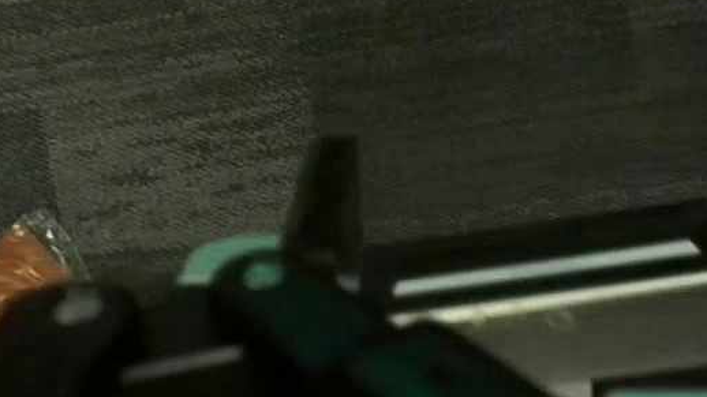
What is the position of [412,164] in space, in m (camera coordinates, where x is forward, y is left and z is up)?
(1.121, -0.068, 0.039)

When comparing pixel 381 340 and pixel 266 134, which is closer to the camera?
pixel 381 340

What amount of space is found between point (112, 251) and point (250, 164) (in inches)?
7.18

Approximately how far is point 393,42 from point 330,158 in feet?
3.21

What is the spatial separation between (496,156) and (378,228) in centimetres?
15.5

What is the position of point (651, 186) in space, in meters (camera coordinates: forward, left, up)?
(1.084, -0.330, 0.013)

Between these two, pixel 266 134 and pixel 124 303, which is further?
pixel 266 134

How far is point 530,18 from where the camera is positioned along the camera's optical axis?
109.2cm

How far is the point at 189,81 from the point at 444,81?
284 millimetres

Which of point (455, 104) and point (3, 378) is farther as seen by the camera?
point (455, 104)

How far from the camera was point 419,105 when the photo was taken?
1113 millimetres

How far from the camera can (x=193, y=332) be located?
116mm

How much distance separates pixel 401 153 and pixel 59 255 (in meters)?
0.40

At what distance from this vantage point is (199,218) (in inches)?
44.86

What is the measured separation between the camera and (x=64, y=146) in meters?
1.15

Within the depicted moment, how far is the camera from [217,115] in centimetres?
113.0

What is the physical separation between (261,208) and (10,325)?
3.352ft

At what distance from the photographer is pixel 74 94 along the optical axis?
1150 millimetres

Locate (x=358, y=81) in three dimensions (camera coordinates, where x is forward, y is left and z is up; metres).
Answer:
(1.116, -0.006, 0.132)

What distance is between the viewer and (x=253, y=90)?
1.12 metres

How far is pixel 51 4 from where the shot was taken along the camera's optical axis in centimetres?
114.9
